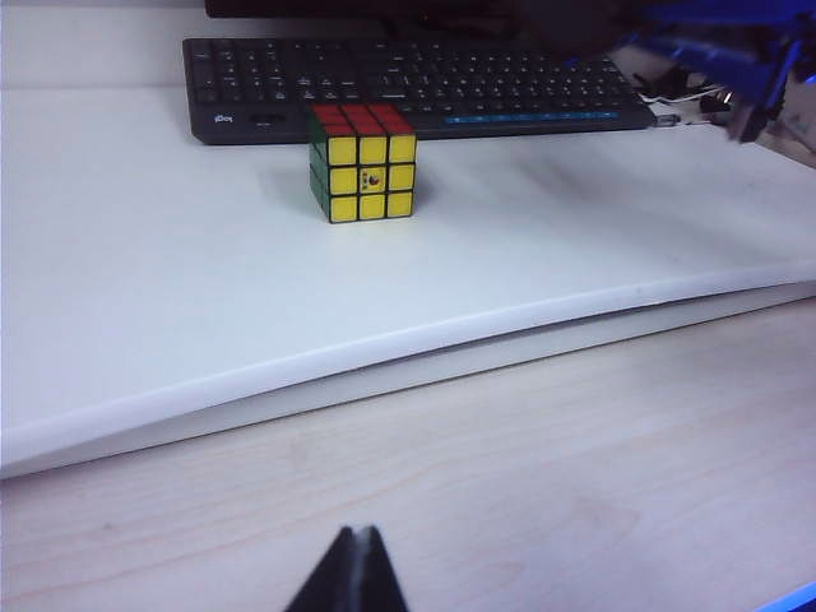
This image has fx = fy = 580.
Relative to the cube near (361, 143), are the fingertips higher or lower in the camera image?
Lower.
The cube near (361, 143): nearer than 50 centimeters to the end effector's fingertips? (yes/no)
Yes.
